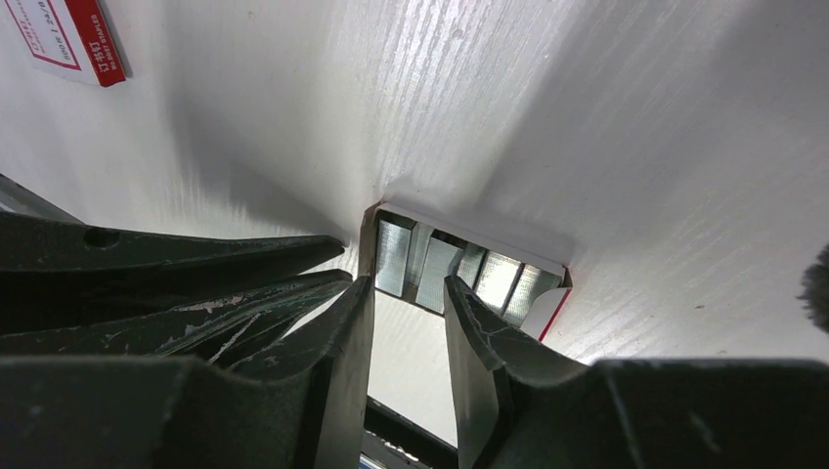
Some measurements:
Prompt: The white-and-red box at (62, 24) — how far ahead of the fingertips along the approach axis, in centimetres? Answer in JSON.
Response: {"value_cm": 6.8}

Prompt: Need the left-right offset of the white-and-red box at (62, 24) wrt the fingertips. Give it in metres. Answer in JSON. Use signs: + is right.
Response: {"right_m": -0.121}

